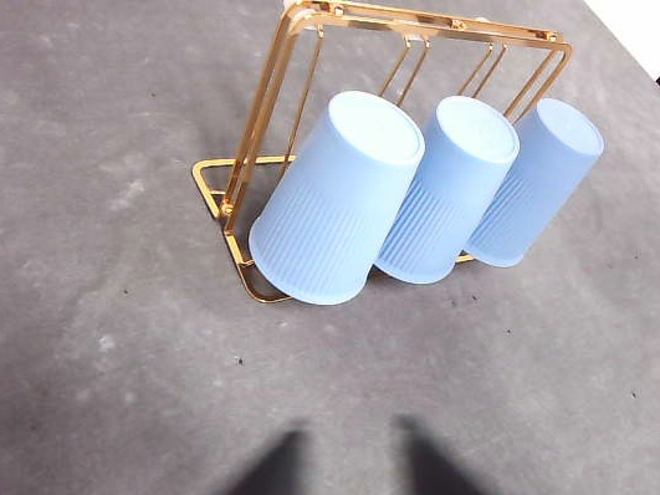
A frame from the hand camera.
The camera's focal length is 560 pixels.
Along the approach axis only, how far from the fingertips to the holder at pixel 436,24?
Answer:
Roughly 26.1 centimeters ahead of the tips.
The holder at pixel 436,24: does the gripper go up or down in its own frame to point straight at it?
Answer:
It's up.
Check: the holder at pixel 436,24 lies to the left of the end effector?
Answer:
no
